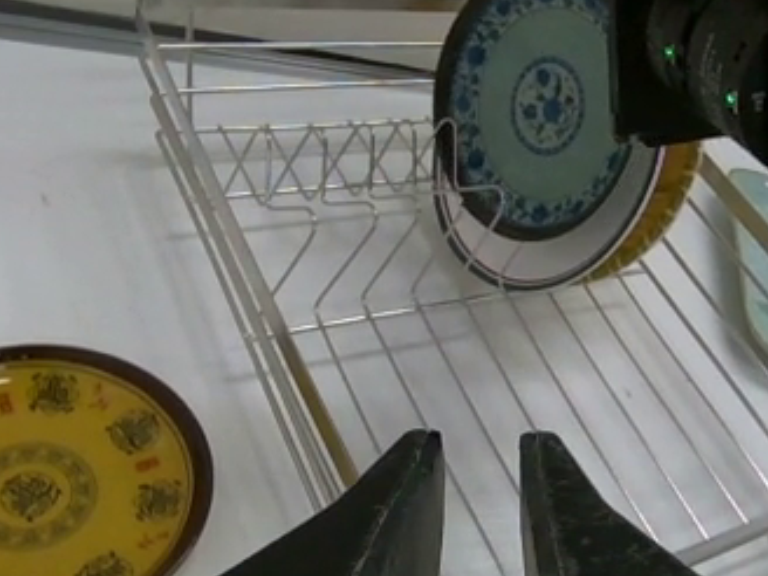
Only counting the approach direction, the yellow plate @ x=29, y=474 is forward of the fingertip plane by 13.4 cm.
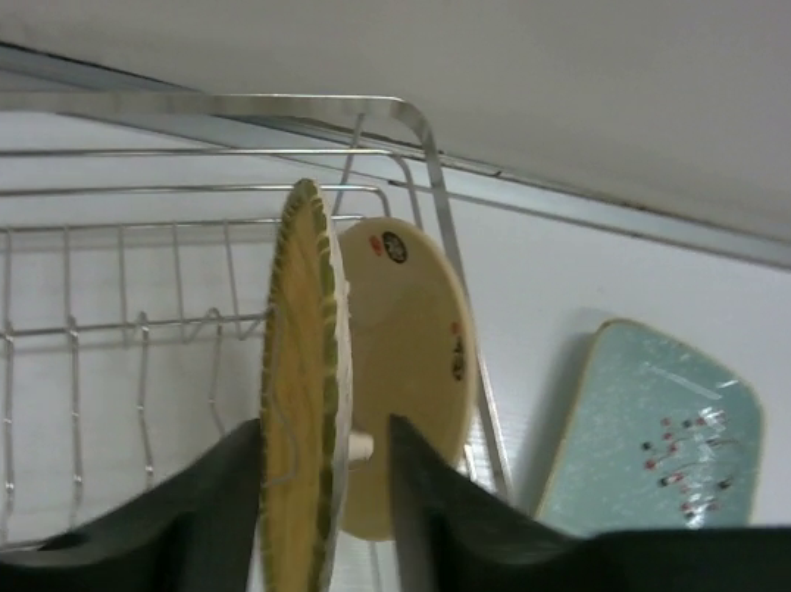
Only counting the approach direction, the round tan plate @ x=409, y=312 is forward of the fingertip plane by 10.1 cm.
